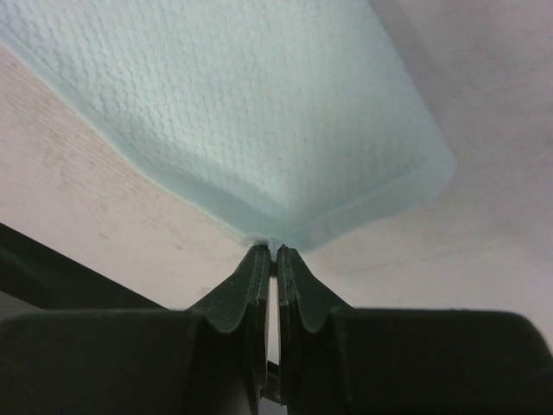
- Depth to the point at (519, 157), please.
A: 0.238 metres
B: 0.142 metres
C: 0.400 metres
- B
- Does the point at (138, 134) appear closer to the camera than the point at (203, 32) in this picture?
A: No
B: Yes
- A
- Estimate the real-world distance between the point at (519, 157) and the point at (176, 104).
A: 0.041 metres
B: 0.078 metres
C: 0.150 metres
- C
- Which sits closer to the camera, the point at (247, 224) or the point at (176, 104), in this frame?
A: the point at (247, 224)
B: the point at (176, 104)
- B
